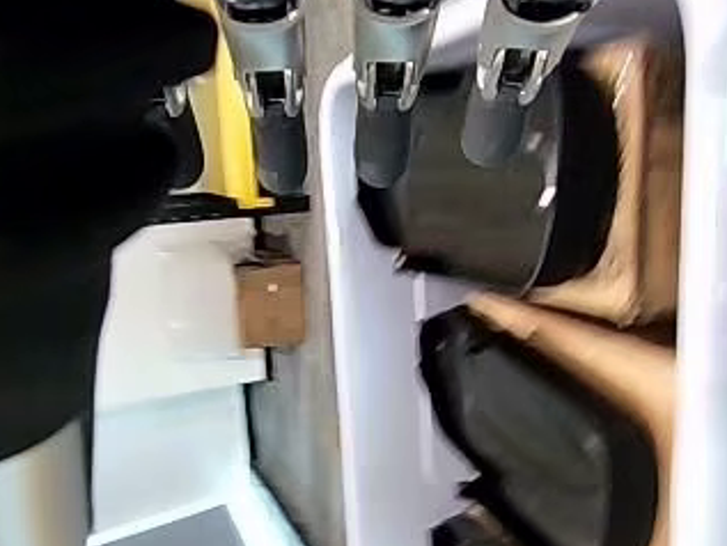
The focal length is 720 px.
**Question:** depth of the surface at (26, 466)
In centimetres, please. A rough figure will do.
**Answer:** I'd estimate 6cm.

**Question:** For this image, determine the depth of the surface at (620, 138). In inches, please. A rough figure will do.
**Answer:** 14in or so.

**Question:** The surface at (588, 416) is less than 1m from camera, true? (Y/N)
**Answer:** Y

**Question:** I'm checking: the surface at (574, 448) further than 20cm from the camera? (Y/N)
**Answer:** Y

